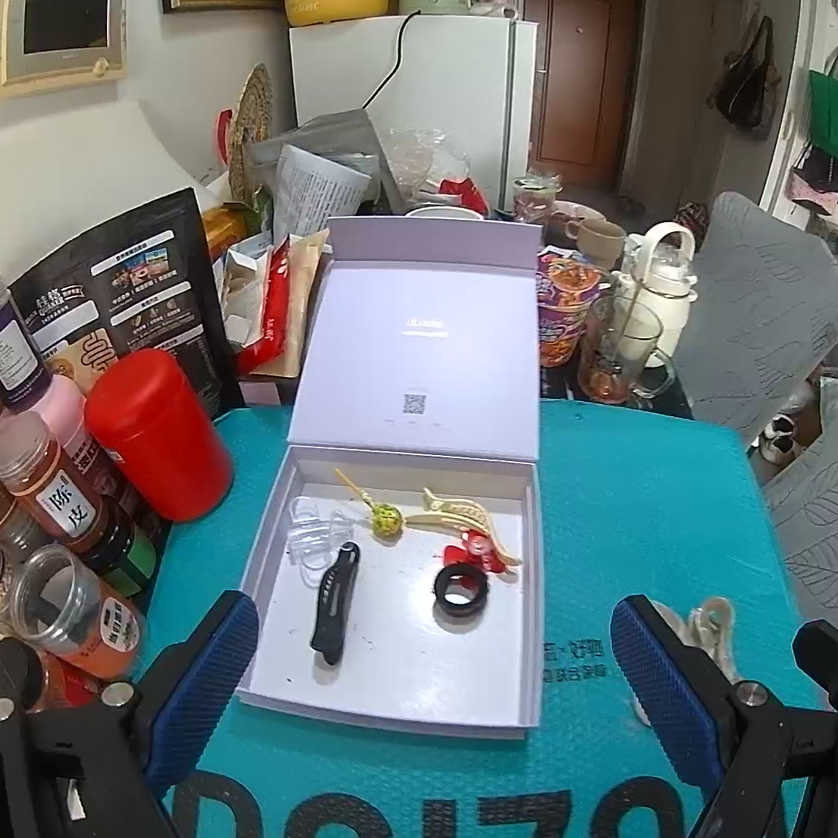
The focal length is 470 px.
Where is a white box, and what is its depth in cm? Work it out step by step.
Pixel: (425, 319)
Edges: (279, 471), (537, 480)
Size in pixels = sqrt((537 - 279)**2 + (480 - 471)**2) = 258 px
Actual size ~ 23.0 cm
Depth = focal length * actual size / size in pixels = 470 * 23.0 / 258 = 41.9 cm
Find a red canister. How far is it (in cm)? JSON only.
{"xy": [148, 419], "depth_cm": 32.8}
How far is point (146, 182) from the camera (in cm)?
43.8
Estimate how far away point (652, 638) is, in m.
0.09
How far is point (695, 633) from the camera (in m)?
0.32
